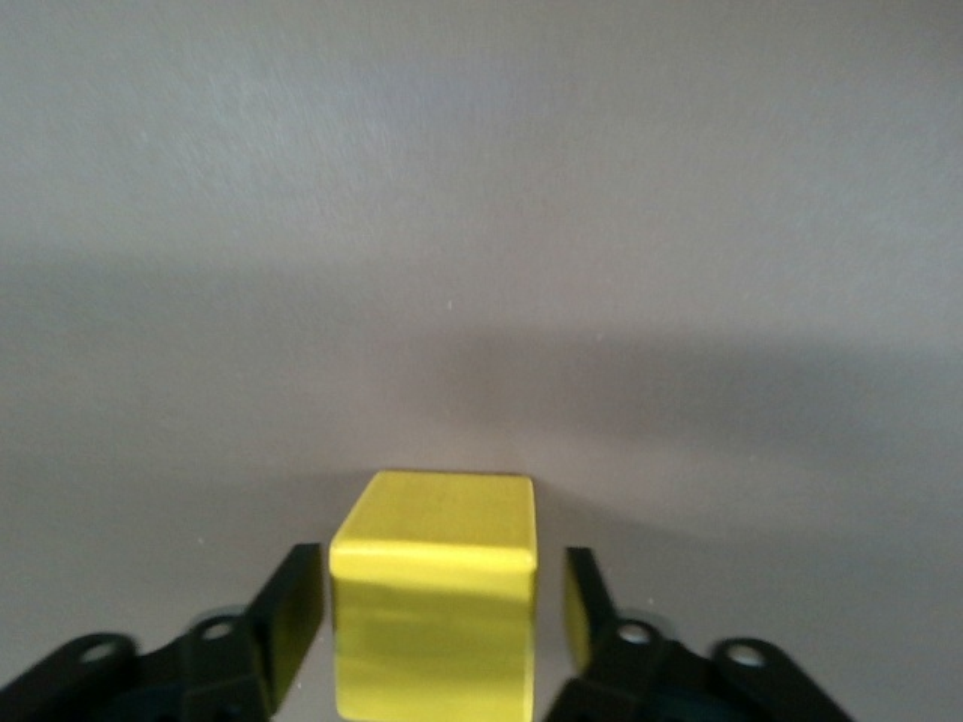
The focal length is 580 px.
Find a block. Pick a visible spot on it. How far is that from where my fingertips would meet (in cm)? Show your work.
Where the fingertips would meet: at (447, 575), depth ~ 16.4 cm
Block: at (432, 549), depth ~ 13.6 cm
Forward = object depth - fingertip depth = 13.6 - 16.4 = -2.8 cm
Right of the fingertips ~ -0.1 cm
Down from the fingertips ~ -1.6 cm
Total distance = sqrt(forward**2 + right**2 + down**2) = sqrt((-2.8)**2 + (-0.1)**2 + (-1.6)**2) = 3.2 cm
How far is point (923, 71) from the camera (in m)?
0.154
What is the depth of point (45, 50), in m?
0.164
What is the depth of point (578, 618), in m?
0.127
